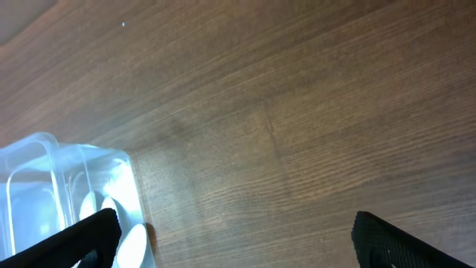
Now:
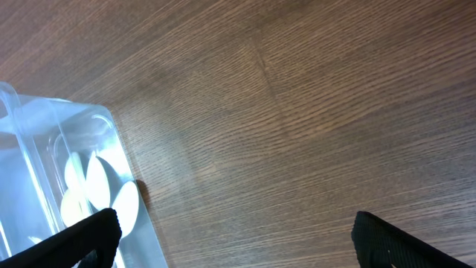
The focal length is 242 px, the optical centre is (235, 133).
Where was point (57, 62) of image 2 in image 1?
[89, 107]
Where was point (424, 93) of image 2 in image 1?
[414, 169]
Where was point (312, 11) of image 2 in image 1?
[315, 88]
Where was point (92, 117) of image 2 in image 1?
[113, 160]
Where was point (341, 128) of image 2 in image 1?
[339, 193]
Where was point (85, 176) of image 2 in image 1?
hidden
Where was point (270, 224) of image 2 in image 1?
out of view
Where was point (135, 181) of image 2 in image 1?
[145, 224]
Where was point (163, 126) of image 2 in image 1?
[177, 175]
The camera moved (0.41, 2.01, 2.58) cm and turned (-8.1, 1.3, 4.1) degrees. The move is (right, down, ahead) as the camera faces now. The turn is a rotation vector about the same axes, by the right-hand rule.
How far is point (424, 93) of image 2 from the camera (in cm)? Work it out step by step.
Same point in image 1: (414, 169)
Lens distortion: small
Corrected for the turn = (414, 169) rotated by (8.1, -1.3, -4.1) degrees = (405, 122)
Disparity in y = 122 - 93 = 29 px
Pixels from centre = 122 - 133 = -11 px
Depth = (focal length * move down - pixels from centre * move ahead) / disparity = (242 * 2.01 - (-11) * 2.58) / 29 = (486.42 - (-28.38)) / 29 = 514.8 / 29 = 17.8 cm
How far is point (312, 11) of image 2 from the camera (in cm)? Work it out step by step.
Same point in image 1: (315, 88)
Lens distortion: small
Corrected for the turn = (315, 88) rotated by (8.1, -1.3, -4.1) degrees = (307, 46)
Disparity in y = 46 - 11 = 35 px
Pixels from centre = 46 - 133 = -87 px
Depth = (focal length * move down - pixels from centre * move ahead) / disparity = (242 * 2.01 - (-87) * 2.58) / 35 = (486.42 - (-224.46)) / 35 = 710.88 / 35 = 20.3 cm
